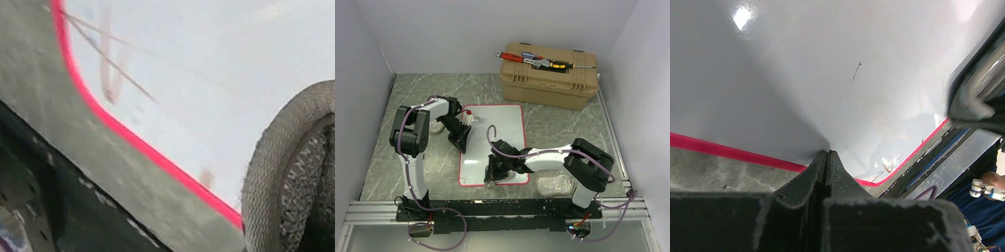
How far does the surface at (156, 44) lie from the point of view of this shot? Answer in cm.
17.0

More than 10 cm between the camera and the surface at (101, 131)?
Yes.

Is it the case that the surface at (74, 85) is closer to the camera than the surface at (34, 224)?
Yes.

